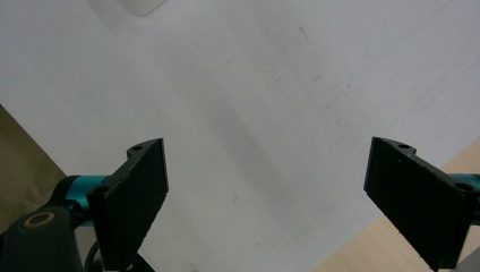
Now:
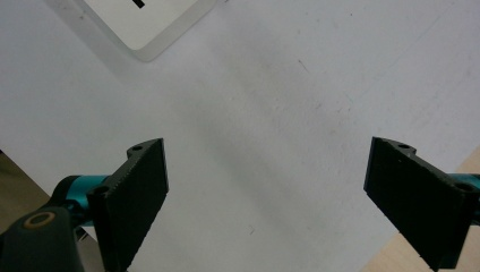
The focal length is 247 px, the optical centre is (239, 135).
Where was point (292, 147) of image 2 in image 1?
[284, 119]
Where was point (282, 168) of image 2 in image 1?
[271, 138]
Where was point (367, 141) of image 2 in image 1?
[363, 120]
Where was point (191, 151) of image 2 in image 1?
[181, 112]
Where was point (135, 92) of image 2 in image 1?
[128, 46]
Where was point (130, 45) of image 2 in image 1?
out of view
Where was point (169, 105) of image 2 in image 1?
[161, 64]
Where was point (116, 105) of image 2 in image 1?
[107, 59]
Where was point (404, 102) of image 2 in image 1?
[408, 83]
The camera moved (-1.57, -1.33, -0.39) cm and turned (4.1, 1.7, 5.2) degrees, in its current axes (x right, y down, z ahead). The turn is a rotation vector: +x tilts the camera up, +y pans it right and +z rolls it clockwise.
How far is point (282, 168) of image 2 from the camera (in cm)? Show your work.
Match in image 1: (271, 138)
Lens distortion: small
Without the rotation = (271, 138) rotated by (-4.1, -1.7, -5.2) degrees = (265, 153)
Disparity in x = 265 - 282 = -17 px
Pixels from centre = 265 - 239 = 26 px
Depth = (focal length * move right - pixels from centre * move ahead) / disparity = (247 * (-1.57) - 26 * (-0.39)) / (-17) = (-387.79 - (-10.14)) / (-17) = -377.65 / (-17) = 22.2 cm
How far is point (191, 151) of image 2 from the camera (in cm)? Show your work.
Match in image 1: (181, 112)
Lens distortion: small
Without the rotation = (181, 112) rotated by (-4.1, -1.7, -5.2) degrees = (172, 135)
Disparity in x = 172 - 191 = -19 px
Pixels from centre = 172 - 239 = -67 px
Depth = (focal length * move right - pixels from centre * move ahead) / disparity = (247 * (-1.57) - (-67) * (-0.39)) / (-19) = (-387.79 - 26.13) / (-19) = -413.92 / (-19) = 21.8 cm
